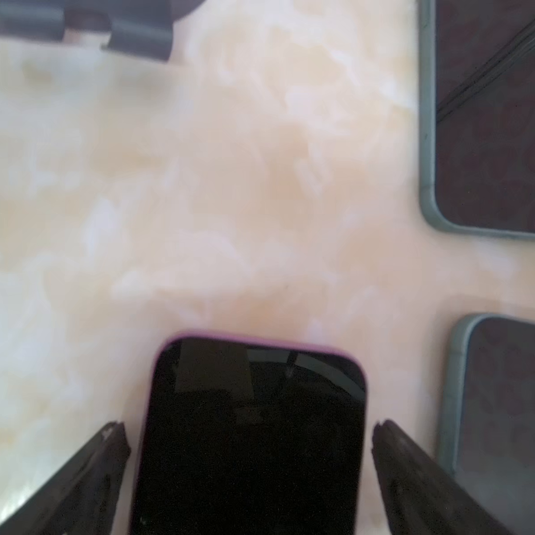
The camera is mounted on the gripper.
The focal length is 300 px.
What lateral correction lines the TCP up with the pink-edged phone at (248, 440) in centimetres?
0.1 centimetres to the right, more or less.
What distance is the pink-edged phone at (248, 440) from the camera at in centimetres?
Depth: 9.5 centimetres.
